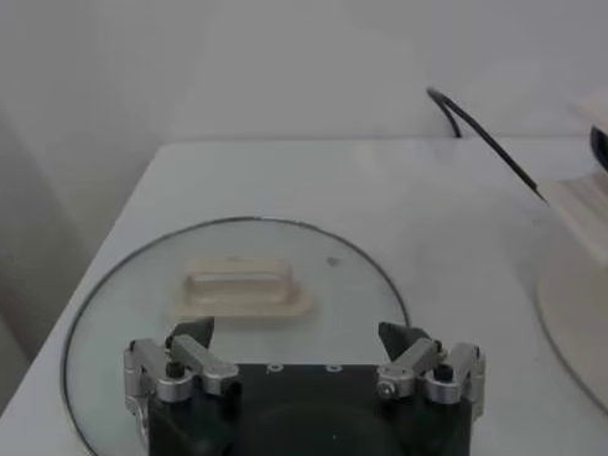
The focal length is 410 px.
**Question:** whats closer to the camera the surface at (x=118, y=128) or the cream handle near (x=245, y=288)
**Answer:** the cream handle near (x=245, y=288)

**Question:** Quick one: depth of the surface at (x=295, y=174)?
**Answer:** 0.524 m

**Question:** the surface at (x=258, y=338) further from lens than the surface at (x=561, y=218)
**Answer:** yep

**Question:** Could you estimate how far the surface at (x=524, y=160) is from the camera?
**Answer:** 0.573 m

